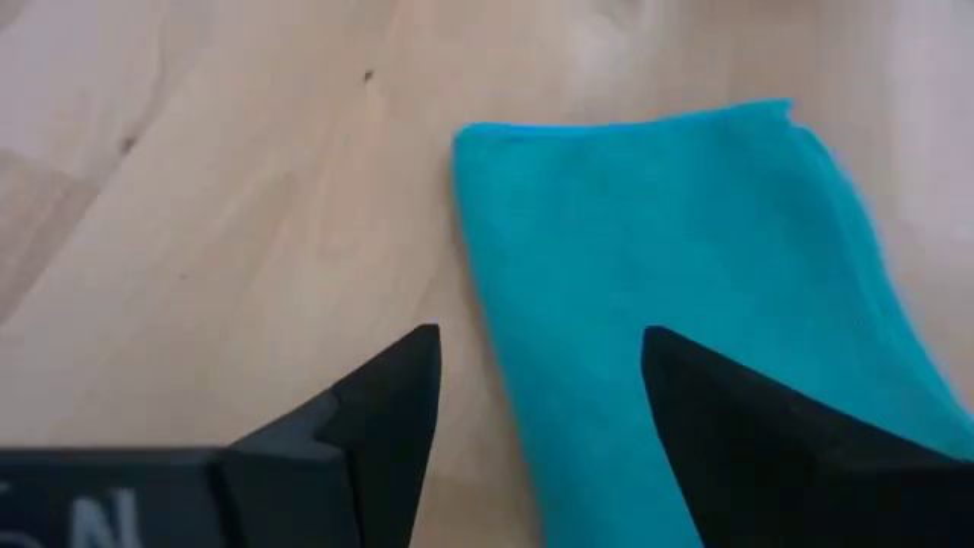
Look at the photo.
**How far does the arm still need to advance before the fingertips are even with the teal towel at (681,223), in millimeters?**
79 mm from the fingertips.

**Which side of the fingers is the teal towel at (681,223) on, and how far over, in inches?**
Something like 2.3 in to the right.

